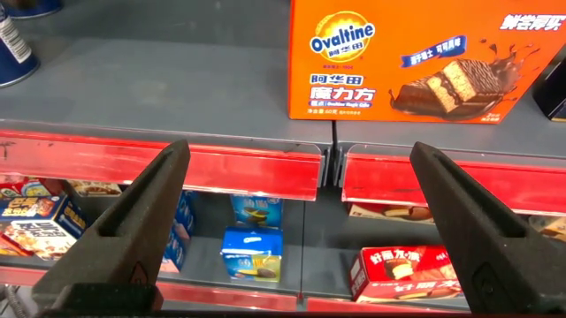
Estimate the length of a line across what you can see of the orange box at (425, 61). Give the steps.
Real size ≈ 17.4 cm
Endpoints: (290, 61), (548, 61)
Apparent size = 548 - 290 = 258 px
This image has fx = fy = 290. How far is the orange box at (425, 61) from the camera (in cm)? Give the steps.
Depth = focal length · real size / apparent size = 290 · 17.4 / 258 = 19.6 cm
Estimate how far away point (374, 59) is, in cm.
19.8
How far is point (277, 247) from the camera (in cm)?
45.9
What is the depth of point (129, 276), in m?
0.072
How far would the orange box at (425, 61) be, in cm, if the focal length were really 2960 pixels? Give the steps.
Depth = focal length · real size / apparent size = 2960 · 17.4 / 258 = 199.6 cm
